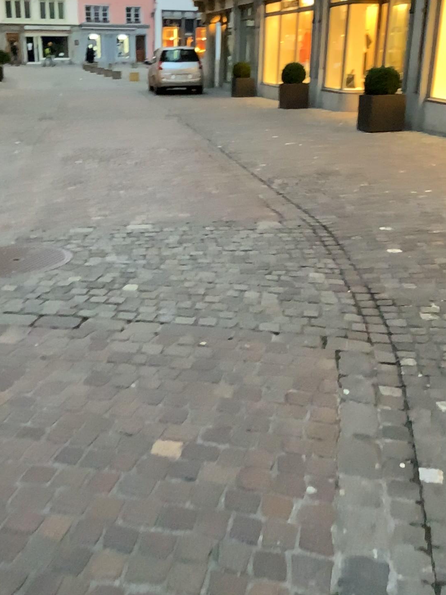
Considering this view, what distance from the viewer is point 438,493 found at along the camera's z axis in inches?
81.8

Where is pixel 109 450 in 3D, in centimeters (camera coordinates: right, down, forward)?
(-39, 52, 221)

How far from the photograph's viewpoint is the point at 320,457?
2.24 meters

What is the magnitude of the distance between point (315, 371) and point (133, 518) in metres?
1.21

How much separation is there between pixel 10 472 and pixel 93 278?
1971 mm

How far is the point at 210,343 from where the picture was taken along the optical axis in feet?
10.1

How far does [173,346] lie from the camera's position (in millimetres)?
3032

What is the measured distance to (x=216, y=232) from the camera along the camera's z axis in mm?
4979

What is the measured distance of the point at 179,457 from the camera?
2192 mm

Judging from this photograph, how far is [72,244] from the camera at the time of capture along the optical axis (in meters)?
4.58

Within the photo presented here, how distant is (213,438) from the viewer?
7.57ft

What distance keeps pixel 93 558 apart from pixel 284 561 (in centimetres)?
51

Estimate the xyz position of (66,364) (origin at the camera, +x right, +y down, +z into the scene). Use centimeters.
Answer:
(-68, 29, 282)

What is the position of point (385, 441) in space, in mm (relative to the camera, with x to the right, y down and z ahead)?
(578, 512, 2351)

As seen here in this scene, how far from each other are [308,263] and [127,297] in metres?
1.32

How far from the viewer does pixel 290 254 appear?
4.51m

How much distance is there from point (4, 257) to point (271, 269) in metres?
1.78
